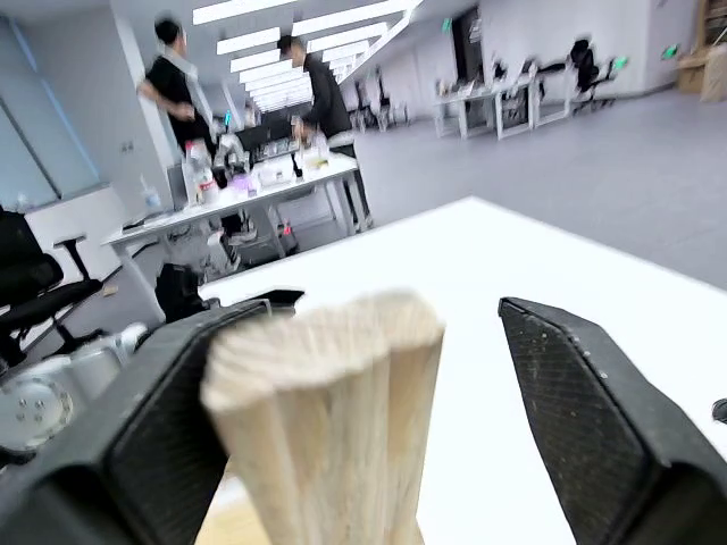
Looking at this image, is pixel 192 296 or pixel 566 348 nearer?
pixel 566 348

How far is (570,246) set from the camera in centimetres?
53.2

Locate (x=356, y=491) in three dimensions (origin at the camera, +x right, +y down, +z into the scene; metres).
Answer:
(-0.005, 0.047, 0.080)

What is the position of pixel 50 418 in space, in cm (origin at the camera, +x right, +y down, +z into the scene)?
(-25.4, 10.0, 26.6)

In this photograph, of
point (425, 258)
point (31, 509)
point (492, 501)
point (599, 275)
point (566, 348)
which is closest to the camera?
point (31, 509)

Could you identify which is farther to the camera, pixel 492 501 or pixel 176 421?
pixel 492 501

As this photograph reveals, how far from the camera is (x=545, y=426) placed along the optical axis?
7.5 cm

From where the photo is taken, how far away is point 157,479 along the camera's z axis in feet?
0.181

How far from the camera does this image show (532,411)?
82 mm

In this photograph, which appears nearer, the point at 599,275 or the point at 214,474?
the point at 214,474

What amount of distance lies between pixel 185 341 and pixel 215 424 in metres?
0.017

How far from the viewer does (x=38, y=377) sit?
0.882 ft

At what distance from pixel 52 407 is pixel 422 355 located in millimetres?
333

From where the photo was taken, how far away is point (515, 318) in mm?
90

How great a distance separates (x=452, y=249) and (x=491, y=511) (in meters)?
0.461

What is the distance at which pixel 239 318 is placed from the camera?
8.1 centimetres

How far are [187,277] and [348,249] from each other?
0.502 meters

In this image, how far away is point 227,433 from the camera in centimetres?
6.5

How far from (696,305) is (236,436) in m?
0.463

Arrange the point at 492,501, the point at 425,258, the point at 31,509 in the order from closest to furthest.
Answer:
the point at 31,509 < the point at 492,501 < the point at 425,258

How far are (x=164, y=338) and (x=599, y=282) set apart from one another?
48.7cm

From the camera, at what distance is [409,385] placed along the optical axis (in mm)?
77

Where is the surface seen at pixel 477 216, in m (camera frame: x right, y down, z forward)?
(0.219, -0.159, 0.748)
